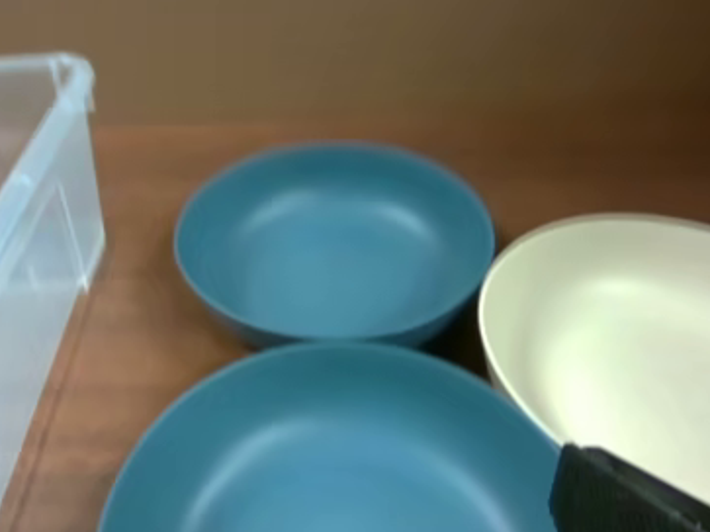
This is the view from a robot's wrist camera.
Would the hand remain short of the light blue bowl at 335,233 following a 80cm forward move along its axis?
no
Exercise: find the lateral displacement from the fingertips to the light blue bowl at 335,233. Answer in centimeters.
right by 4.9cm
